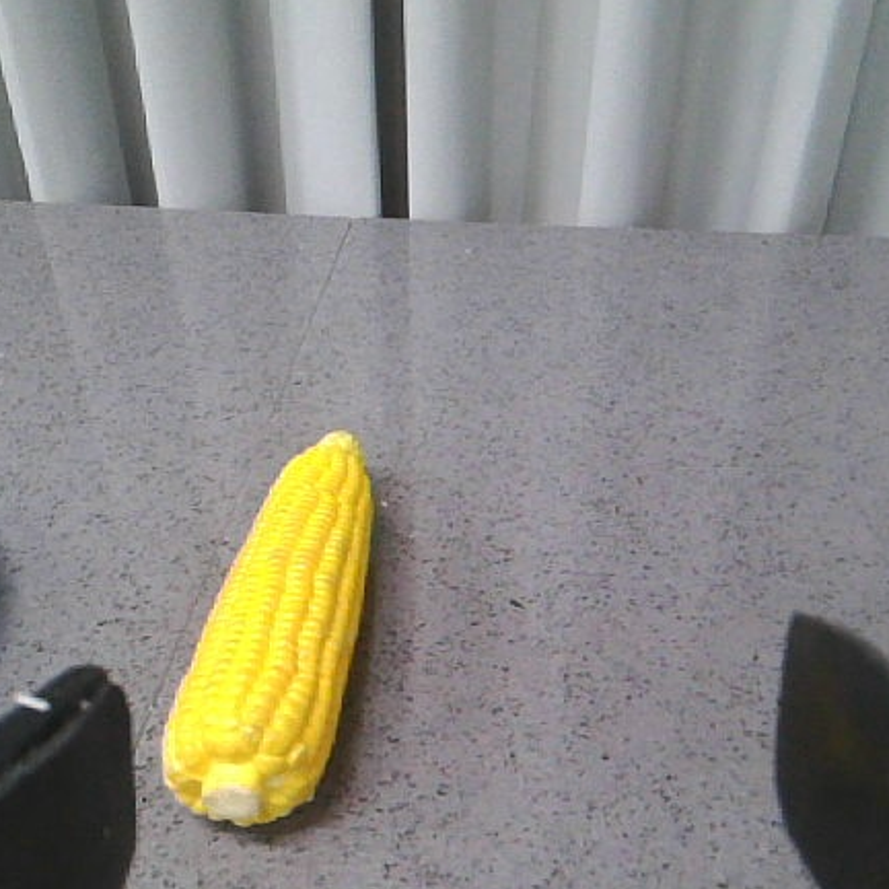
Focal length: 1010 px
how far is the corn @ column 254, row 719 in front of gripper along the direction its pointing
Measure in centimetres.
14.6
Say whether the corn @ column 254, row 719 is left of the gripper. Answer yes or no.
yes
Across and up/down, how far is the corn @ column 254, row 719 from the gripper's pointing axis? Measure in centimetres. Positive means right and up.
[-5.8, -10.1]
